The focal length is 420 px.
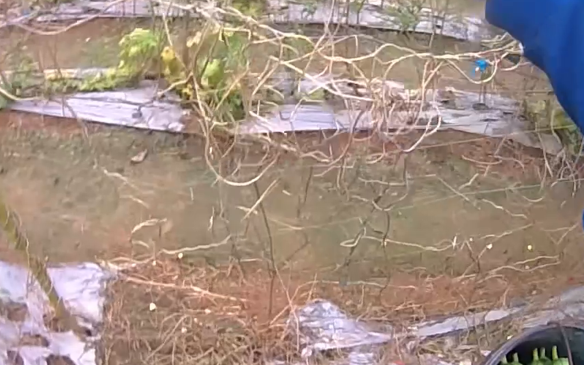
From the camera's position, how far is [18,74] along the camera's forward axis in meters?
2.01

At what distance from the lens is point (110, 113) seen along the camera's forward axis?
7.116 ft

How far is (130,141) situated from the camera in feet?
6.87

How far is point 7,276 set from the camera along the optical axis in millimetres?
1323

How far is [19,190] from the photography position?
71.37 inches

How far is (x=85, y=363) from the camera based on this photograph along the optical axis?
1217mm

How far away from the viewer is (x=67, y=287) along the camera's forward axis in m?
1.37

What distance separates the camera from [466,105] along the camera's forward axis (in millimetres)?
2590
